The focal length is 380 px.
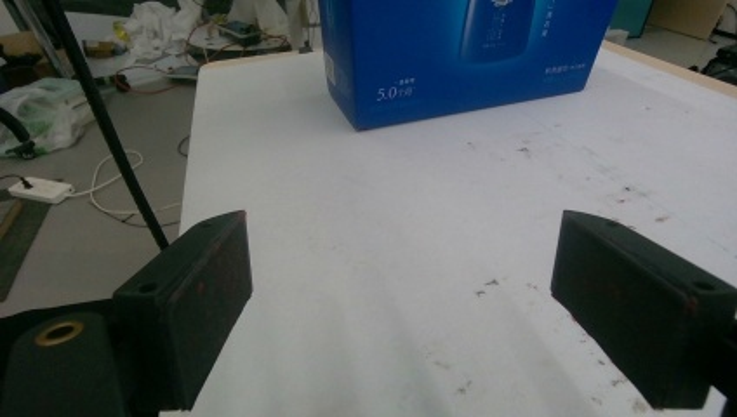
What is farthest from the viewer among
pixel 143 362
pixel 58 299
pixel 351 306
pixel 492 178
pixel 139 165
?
pixel 139 165

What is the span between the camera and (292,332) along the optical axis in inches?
8.63

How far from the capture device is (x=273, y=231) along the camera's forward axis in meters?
0.288

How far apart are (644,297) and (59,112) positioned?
102.40 inches

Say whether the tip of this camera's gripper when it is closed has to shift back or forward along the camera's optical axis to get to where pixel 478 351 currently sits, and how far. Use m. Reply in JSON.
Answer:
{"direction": "forward", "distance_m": 0.091}

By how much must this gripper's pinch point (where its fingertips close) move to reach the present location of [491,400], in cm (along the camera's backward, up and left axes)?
(-7.1, -8.7, -5.1)

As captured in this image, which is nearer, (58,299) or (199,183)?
(199,183)

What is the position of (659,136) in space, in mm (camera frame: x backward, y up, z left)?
(-358, 69, -278)

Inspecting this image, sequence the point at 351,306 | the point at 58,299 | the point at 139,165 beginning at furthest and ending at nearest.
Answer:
the point at 139,165
the point at 58,299
the point at 351,306

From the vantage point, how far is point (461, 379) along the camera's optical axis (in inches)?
7.56

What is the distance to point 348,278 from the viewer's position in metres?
0.248

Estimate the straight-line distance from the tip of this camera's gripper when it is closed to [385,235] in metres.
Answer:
0.165

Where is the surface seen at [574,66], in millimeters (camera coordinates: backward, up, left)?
(-422, 159, -232)

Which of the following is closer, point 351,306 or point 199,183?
point 351,306

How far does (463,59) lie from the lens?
37.8cm

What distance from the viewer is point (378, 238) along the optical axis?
275 millimetres

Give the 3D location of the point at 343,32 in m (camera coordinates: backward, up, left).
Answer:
(-0.351, 0.164, 0.023)

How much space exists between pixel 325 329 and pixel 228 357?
56 millimetres

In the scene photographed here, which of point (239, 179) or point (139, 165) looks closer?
point (239, 179)

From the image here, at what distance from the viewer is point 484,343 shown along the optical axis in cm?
20.7

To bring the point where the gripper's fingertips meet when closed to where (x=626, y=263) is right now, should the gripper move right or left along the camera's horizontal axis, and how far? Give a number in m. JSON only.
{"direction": "right", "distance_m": 0.042}

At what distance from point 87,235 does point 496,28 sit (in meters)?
1.574

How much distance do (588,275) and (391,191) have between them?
0.771 feet

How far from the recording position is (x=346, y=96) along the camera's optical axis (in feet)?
1.287

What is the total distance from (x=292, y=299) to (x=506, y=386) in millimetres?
130

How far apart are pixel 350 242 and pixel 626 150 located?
0.272 m

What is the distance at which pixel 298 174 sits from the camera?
0.346 meters
